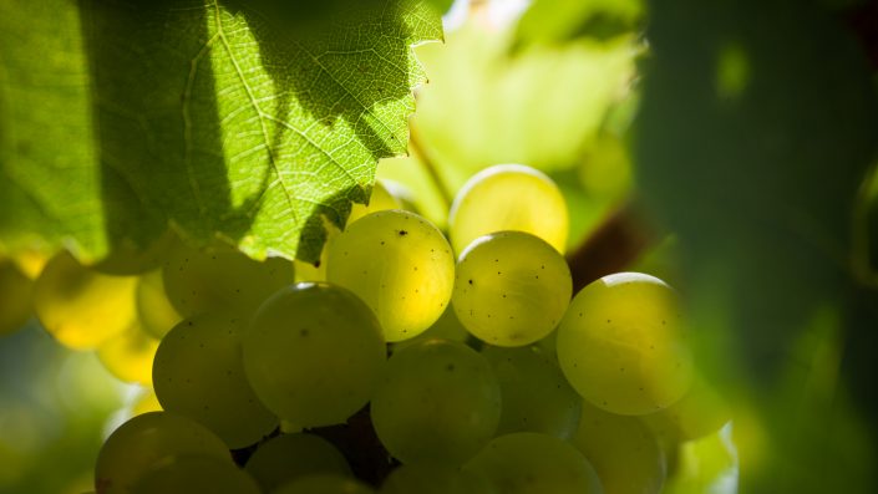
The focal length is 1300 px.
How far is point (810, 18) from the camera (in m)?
0.124
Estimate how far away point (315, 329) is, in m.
0.135
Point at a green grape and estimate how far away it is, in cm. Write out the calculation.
Position in the image: (314, 354)
Endpoints: (302, 284), (326, 424)
Size in the image = √((326 − 302)² + (424 − 284)²) = 142 px
Physical size ≈ 1.5 cm
Depth = focal length × physical size / size in the image = 1300 × 1.5 / 142 = 13.7 cm
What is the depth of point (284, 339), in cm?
13.5
